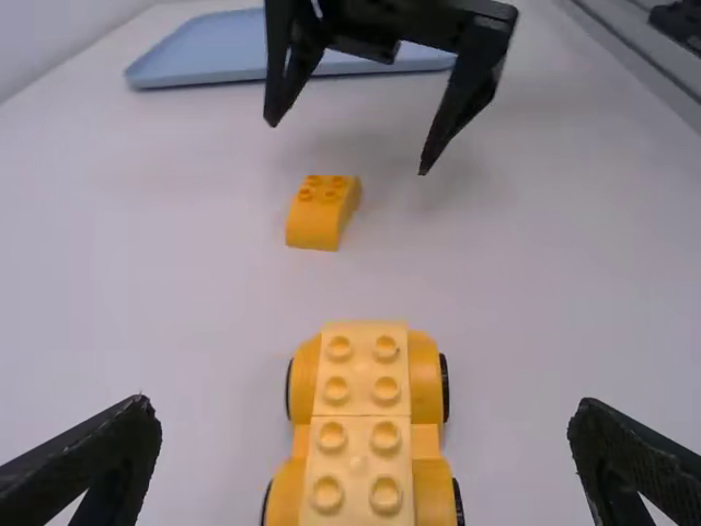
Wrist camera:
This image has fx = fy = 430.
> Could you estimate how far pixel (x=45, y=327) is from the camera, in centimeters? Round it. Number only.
23
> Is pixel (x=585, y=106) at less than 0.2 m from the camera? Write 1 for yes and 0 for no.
0
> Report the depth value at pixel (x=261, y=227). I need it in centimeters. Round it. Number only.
27
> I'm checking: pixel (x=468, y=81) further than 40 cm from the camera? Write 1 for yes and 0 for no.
0
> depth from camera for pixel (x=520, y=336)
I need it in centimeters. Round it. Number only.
20
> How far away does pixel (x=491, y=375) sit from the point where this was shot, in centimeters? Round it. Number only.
19
